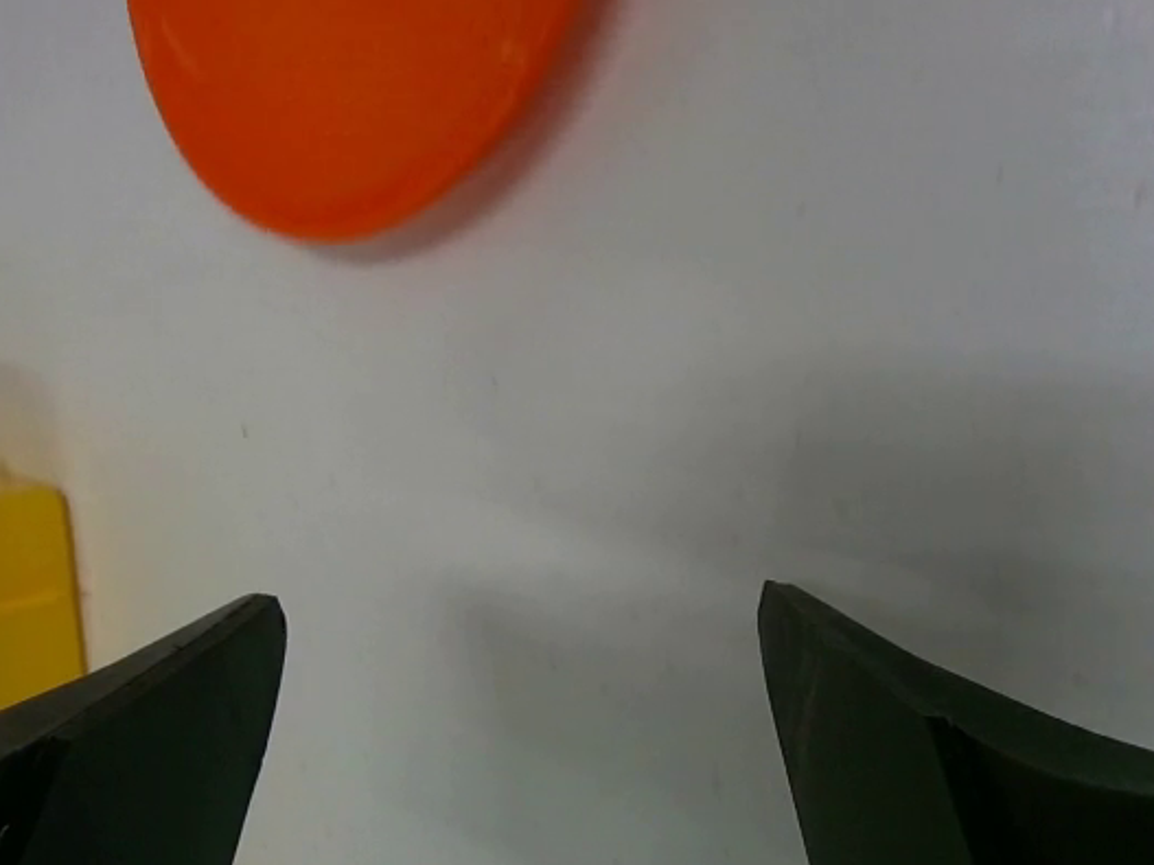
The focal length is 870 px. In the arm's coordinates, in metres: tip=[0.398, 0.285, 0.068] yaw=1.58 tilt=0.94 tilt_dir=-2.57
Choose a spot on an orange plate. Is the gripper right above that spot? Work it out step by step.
Orange plate: pixel (325, 95)
Going straight down, the gripper lands at: (635, 570)
Offset right in the picture ≈ -0.078 m
Offset up in the picture ≈ 0.107 m
Picture right, in the arm's axes = (cos(yaw), sin(yaw)) = (cos(1.58), sin(1.58)) = (-0.009, 1.000)
Picture up, in the arm's axes = (-sin(yaw), cos(yaw)) = (-1.000, -0.009)
Move = offset right × picture right + offset up × picture up = -0.078 × (-0.009, 1.000) + 0.107 × (-1.000, -0.009) = (-0.106, -0.079) m
New position = tip + move = (0.398, 0.285) + (-0.106, -0.079) = (0.292, 0.206) m
Length of the move = √((-0.106)² + (-0.079)²) = 0.132 m
Lined up (within 0.02 m)? 0.132 ≥ 0.02, so no
